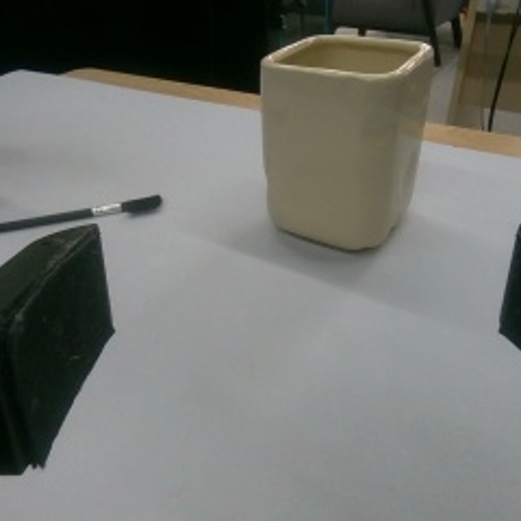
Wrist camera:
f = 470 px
For it to be horizontally centred in the picture, the brush @ (35,224) would have to travel to the right.
For it to be horizontally centred in the picture, the cup @ (346,135) would have to travel to the left.
The answer for where the cup @ (346,135) is vertically in the image relative to the brush @ (35,224) is up.
